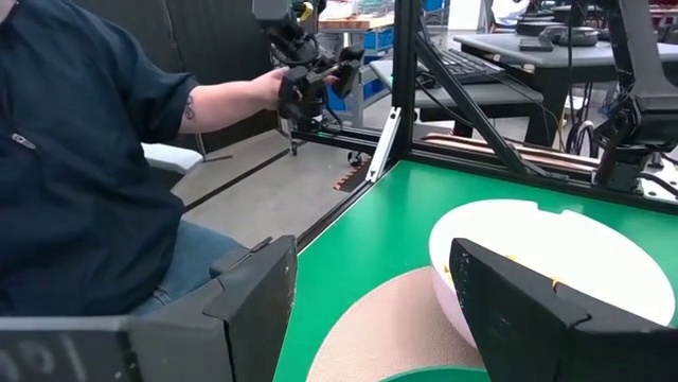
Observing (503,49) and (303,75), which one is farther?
(503,49)

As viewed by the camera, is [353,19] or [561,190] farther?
[353,19]

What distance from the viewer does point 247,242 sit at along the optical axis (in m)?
1.833

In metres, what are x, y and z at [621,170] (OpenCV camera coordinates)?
(0.423, -0.037, 0.520)

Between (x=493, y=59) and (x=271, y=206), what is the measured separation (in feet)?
4.913

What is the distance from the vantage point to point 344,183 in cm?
238.1

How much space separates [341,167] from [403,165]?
193.7cm

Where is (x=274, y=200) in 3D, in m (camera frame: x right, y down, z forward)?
(-0.441, 0.034, 2.212)

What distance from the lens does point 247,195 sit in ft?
7.508

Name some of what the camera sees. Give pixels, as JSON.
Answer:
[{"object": "dark shirt", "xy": [73, 159]}]

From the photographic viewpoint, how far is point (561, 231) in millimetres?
357

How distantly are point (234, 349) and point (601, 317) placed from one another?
66 mm

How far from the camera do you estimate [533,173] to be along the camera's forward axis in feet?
1.920

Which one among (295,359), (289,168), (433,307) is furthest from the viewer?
(289,168)

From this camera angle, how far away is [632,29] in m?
0.503

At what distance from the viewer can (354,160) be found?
269.8cm

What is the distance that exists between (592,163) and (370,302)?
1.647 ft

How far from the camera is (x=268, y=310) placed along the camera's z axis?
81mm
